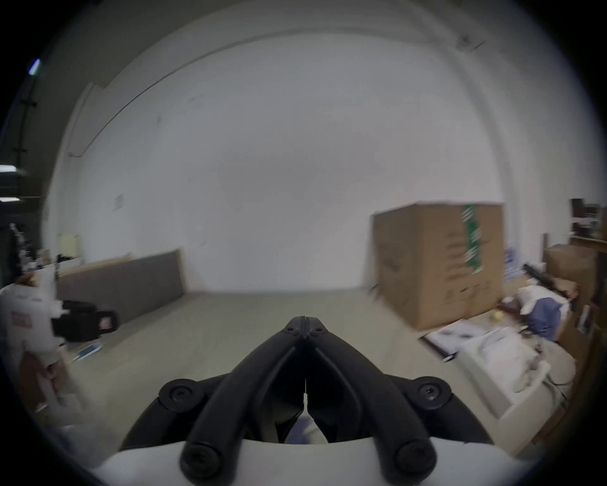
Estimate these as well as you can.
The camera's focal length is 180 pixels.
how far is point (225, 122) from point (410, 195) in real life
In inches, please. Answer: 60.7 inches
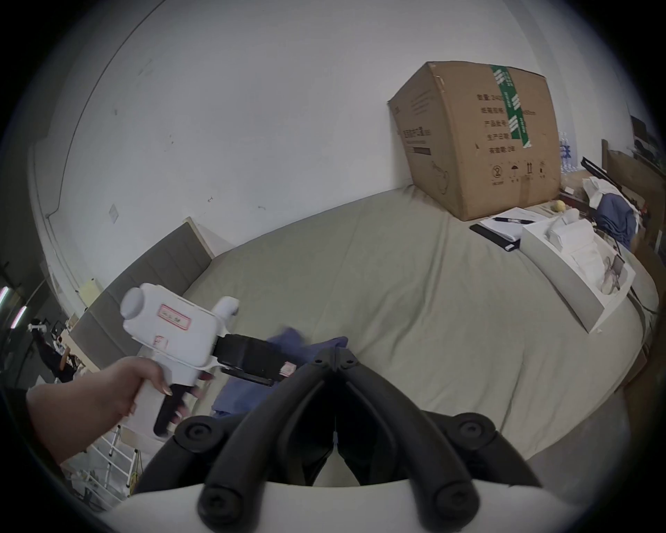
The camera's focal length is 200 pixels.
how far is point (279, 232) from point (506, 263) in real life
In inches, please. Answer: 42.2 inches
